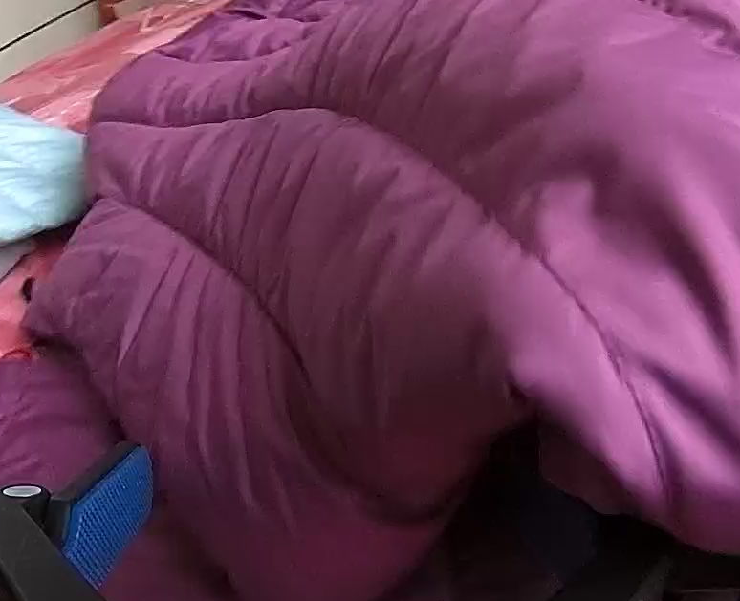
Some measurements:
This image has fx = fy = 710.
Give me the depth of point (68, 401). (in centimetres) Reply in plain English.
Point (68, 401) sits 23.1 cm from the camera.
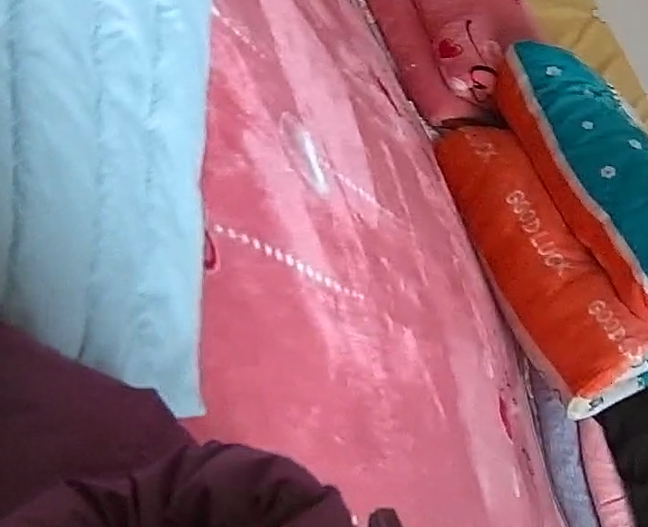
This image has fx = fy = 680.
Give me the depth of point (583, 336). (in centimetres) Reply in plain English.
Point (583, 336) sits 108.5 cm from the camera.
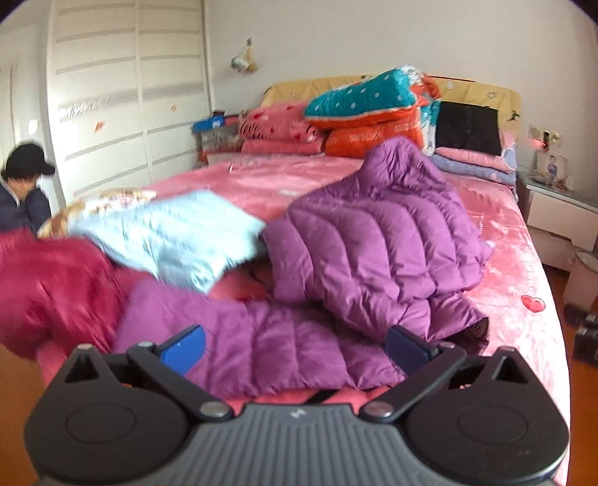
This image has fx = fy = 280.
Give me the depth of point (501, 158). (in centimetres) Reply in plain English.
Point (501, 158) sits 99.1 cm from the camera.
